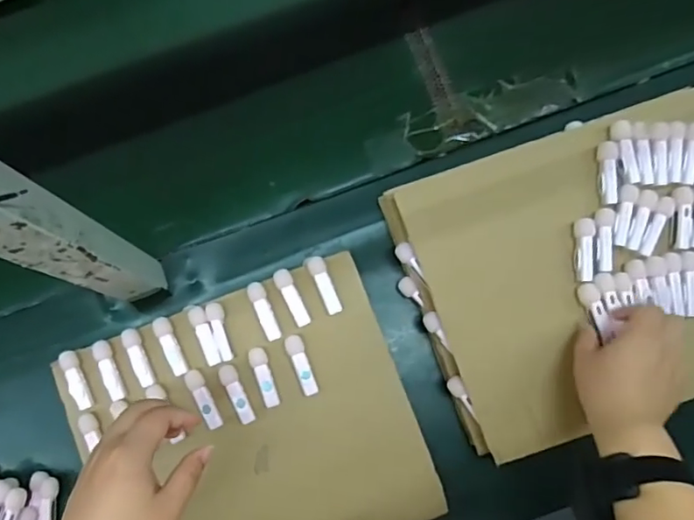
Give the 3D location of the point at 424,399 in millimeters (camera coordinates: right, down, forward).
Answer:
(85, 158, 598)

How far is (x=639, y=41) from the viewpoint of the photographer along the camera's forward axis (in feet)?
2.218

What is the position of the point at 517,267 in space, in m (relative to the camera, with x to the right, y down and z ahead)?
(0.175, 0.010, 0.580)

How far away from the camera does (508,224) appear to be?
0.588 metres

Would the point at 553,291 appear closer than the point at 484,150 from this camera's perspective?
Yes

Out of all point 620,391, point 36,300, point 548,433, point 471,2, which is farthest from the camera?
point 471,2

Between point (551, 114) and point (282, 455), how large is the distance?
0.491 m

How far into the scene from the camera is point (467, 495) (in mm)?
565

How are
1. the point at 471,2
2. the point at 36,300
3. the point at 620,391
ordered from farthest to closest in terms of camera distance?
the point at 471,2 → the point at 36,300 → the point at 620,391

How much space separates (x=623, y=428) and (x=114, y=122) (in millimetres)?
641

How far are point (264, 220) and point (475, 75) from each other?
0.999ft

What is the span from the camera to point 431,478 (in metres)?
0.556

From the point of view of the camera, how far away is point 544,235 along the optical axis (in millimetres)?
584

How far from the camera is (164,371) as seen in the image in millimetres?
549

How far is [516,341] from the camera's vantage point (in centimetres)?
56.9

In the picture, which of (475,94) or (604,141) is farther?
(475,94)

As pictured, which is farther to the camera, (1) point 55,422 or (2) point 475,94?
(2) point 475,94

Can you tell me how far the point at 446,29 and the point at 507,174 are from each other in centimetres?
20.9

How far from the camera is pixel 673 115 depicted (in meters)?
0.597

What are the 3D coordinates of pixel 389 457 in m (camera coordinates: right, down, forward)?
(0.043, 0.210, 0.558)

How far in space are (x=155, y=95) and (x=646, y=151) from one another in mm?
559

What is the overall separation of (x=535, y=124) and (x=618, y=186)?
119 mm

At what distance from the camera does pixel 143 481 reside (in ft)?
1.092
